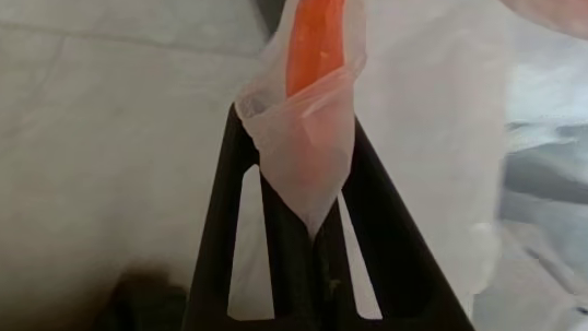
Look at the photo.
> Tell me how far into the scene the spot at pixel (156, 152) sits, measured from the camera. Round it.
~53 centimetres
> Depth comparison between the spot at pixel (250, 46) and the spot at pixel (159, 262): which is farther?
The spot at pixel (159, 262)
> What's the depth to the spot at pixel (57, 3)? Round it.
~44 centimetres
> What's the z-distance of the spot at pixel (209, 72) from the camera? Round it.
~51 centimetres
> Please give distance of the spot at pixel (250, 46) from the spot at pixel (209, 72). Round it.
~4 centimetres
> i need the depth for the spot at pixel (77, 113)
Round it.
~49 centimetres
